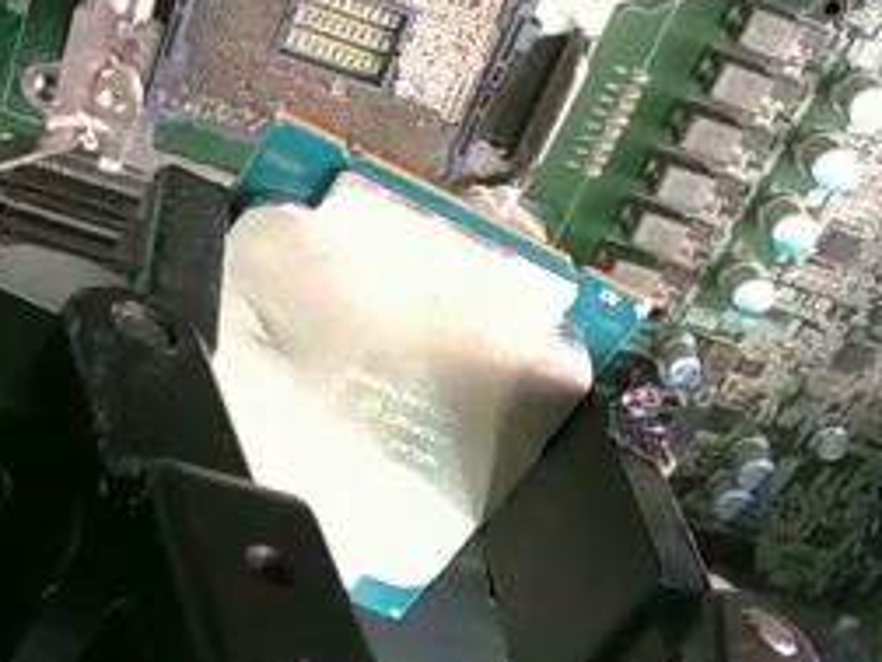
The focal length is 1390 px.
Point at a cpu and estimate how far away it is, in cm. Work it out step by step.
Position in the image: (400, 383)
Endpoints: (229, 232), (522, 471)
Size in pixels = sqrt((522 - 229)**2 + (471 - 232)**2) = 378 px
Actual size ~ 4.1 cm
Depth = focal length * actual size / size in pixels = 1390 * 4.1 / 378 = 15.1 cm
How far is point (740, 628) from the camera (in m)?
0.117
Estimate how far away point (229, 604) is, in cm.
8.1
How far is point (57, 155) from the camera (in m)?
0.258
